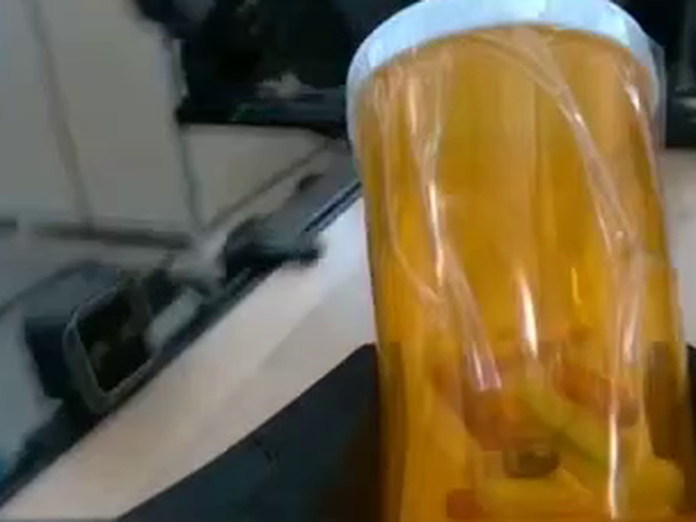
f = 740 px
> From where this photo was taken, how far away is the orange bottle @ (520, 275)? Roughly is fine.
The camera is separated from the orange bottle @ (520, 275) by 8 centimeters.
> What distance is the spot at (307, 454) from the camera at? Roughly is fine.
Measured from the camera, the spot at (307, 454) is 7 centimeters away.
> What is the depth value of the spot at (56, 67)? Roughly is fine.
The distance between the lens and the spot at (56, 67) is 239 centimeters.
